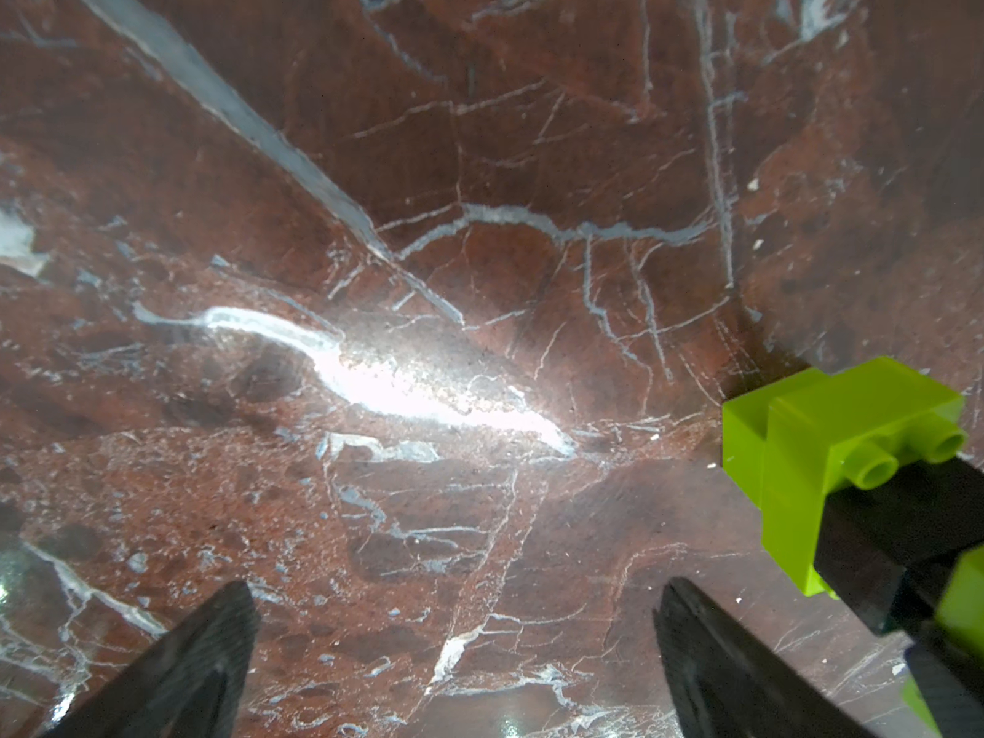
the lime-green lego brick seen at (743, 413) distance from fingertips = 103 millimeters
